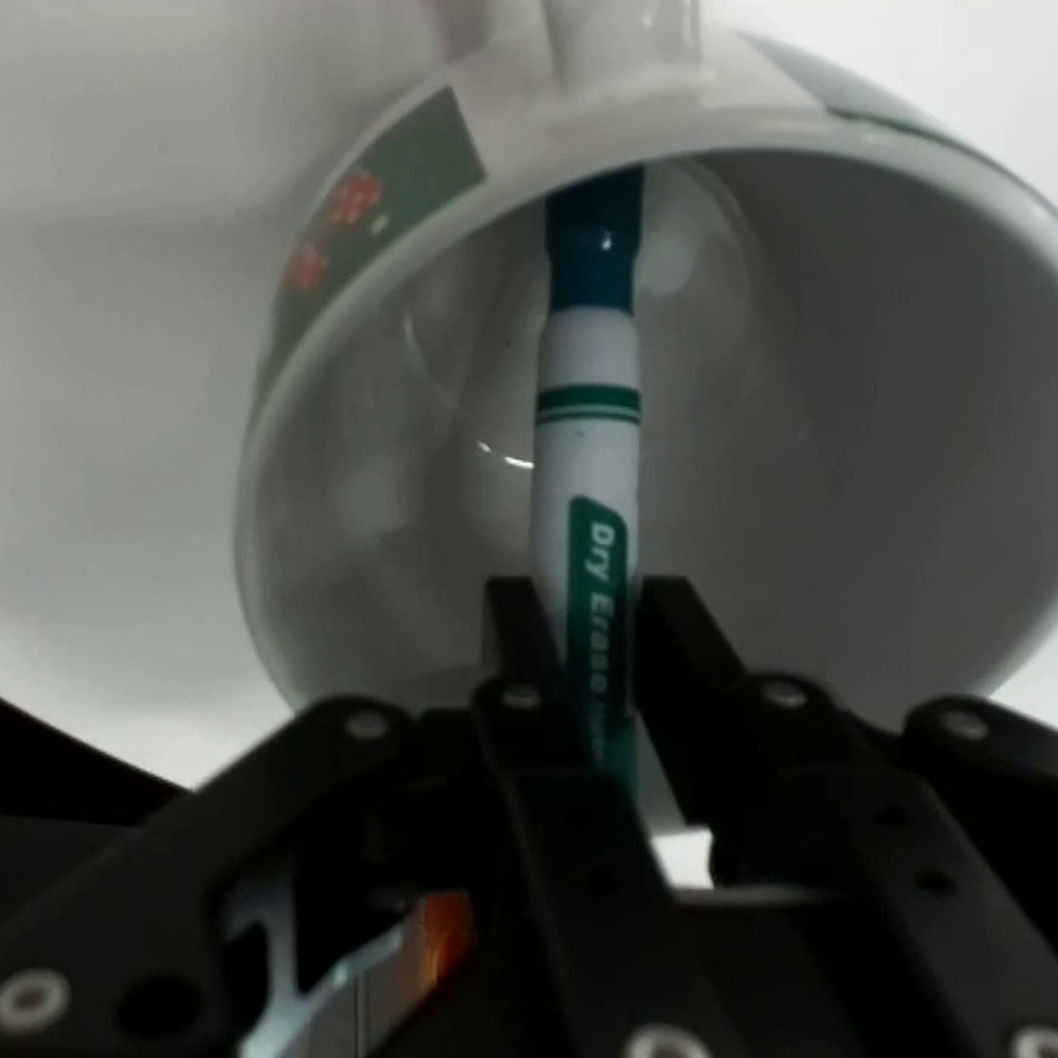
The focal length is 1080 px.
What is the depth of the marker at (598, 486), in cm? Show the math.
Actual size ~ 1.7 cm
Edge pixels: (532, 486), (638, 487)
Apparent size = sqrt((638 - 532)**2 + (487 - 486)**2) = 106 px
Depth = focal length * actual size / apparent size = 1080 * 1.7 / 106 = 17.3 cm
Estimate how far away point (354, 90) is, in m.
0.20
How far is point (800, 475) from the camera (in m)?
0.21
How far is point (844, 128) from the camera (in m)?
0.11
